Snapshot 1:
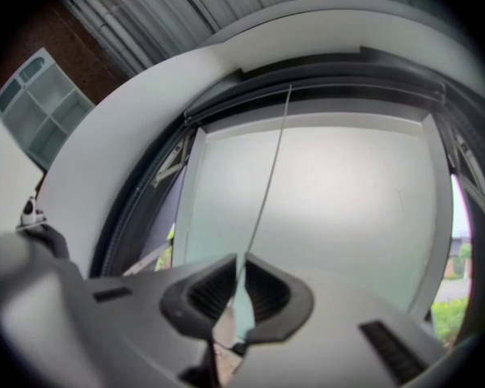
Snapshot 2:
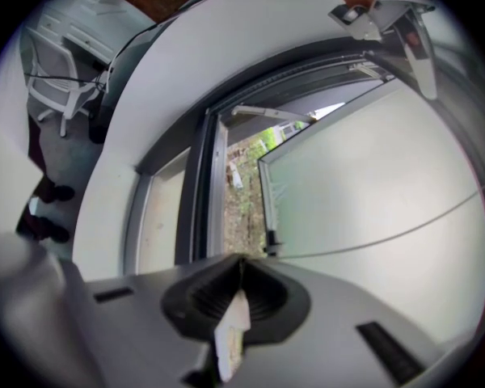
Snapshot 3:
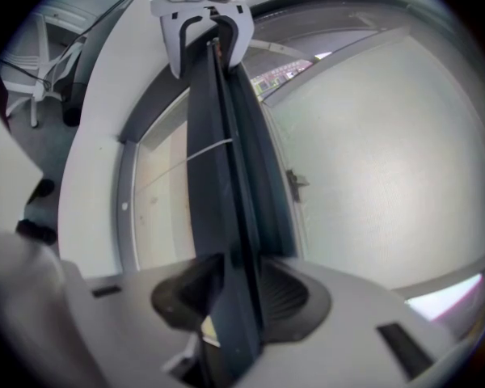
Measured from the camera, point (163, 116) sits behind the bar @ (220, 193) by 0.329 meters.
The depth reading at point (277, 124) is 0.457 meters.
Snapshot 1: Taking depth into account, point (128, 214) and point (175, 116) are 0.435 meters apart.
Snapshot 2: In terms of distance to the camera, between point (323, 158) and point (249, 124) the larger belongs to point (249, 124).
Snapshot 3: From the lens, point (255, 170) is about 0.121 meters away.
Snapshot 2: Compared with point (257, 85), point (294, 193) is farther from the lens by 0.174 meters.
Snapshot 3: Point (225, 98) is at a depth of 0.139 meters.
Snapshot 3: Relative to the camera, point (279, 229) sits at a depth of 0.107 meters.
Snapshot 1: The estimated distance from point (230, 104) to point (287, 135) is 0.182 meters.
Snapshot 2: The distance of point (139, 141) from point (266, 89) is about 0.636 meters.
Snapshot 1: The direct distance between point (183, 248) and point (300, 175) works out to 0.502 meters.
